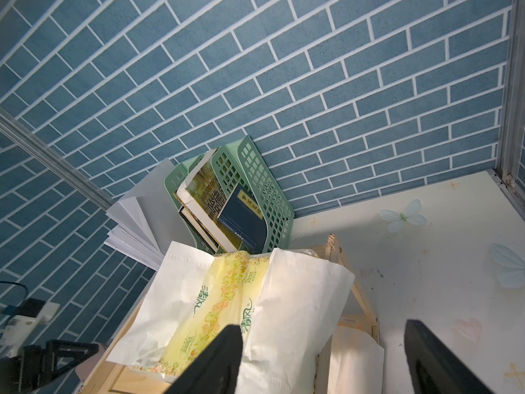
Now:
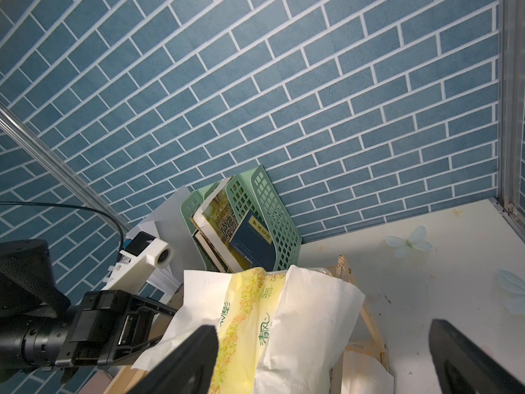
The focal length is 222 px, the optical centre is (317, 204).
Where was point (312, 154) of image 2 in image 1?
[303, 123]
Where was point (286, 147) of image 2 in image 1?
[274, 115]
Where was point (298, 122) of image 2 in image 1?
[287, 87]
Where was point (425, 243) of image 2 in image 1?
[420, 216]
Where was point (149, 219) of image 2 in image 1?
[130, 195]
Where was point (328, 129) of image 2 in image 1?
[320, 95]
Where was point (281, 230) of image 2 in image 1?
[272, 204]
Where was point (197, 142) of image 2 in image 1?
[177, 109]
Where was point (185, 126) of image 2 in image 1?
[162, 92]
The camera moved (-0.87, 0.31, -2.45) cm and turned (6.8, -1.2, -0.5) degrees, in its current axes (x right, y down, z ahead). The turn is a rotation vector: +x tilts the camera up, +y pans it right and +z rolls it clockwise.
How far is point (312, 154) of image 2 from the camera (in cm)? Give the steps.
Same point in image 1: (303, 123)
Lens distortion: small, but non-square pixels can throw off triangulation
Depth by eye ≈ 58.4 cm
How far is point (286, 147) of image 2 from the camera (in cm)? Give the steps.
Same point in image 1: (274, 115)
Lens distortion: small, but non-square pixels can throw off triangulation
Depth by eye ≈ 58.1 cm
